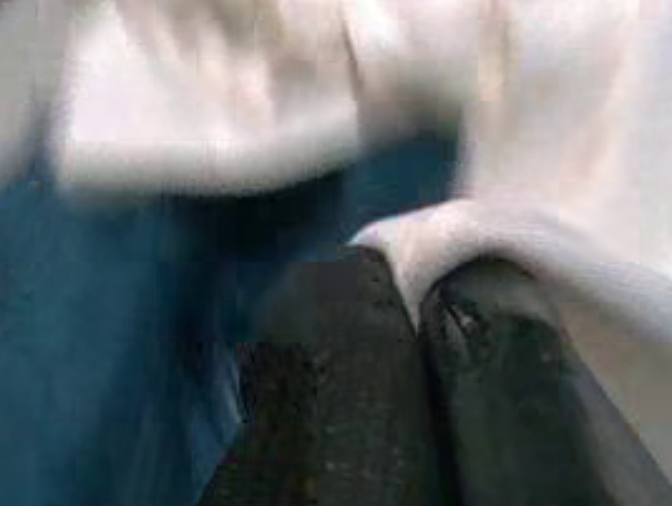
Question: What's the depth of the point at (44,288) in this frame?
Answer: Around 32.3 cm

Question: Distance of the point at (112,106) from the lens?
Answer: Around 29.0 cm

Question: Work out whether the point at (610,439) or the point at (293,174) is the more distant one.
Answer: The point at (293,174)

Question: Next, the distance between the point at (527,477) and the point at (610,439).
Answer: Around 0.7 cm

